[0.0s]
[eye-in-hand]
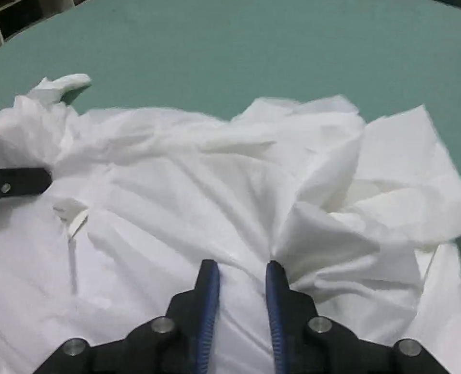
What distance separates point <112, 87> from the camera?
roughly 277 millimetres

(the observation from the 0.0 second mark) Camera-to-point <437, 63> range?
roughly 289 millimetres

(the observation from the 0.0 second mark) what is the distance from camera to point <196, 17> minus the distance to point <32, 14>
roughly -1007 millimetres

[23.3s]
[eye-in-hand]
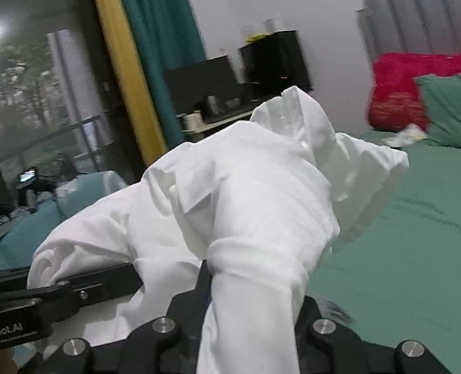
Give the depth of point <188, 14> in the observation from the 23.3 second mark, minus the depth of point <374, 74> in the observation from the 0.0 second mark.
1557 millimetres

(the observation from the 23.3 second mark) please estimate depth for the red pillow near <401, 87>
roughly 1237 millimetres

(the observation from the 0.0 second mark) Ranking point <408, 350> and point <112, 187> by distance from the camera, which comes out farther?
point <112, 187>

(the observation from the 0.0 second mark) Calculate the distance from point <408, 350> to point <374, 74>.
roughly 273 millimetres

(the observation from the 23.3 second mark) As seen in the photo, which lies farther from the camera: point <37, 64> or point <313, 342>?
point <37, 64>

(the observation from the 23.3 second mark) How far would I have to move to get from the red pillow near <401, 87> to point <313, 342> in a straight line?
roughly 1533 millimetres

